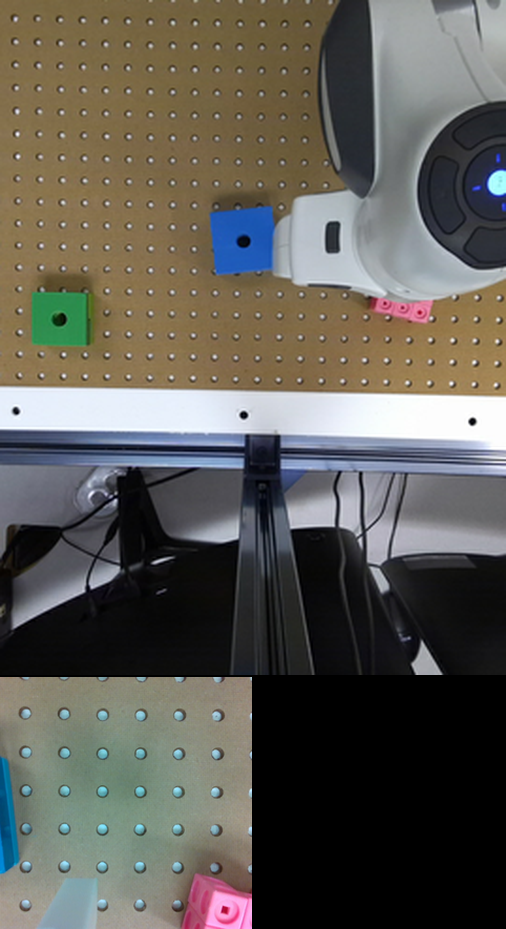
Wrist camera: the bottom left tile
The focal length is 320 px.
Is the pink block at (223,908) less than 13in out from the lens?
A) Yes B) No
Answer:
A
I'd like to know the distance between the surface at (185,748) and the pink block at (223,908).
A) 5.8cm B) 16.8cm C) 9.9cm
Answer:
C
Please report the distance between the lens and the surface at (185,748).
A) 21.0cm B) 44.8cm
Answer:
A
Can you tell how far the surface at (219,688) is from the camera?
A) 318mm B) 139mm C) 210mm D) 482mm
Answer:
C
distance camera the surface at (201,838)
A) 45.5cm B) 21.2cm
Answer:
B
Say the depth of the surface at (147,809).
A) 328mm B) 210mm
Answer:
B
